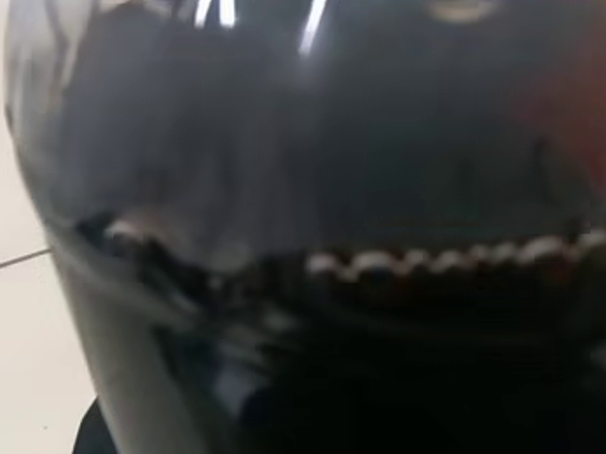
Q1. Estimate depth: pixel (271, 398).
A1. 91 mm.

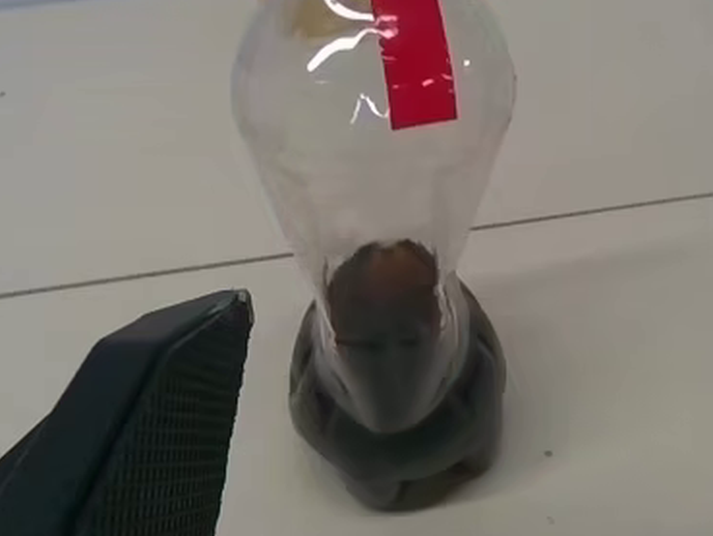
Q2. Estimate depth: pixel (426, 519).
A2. 173 mm.

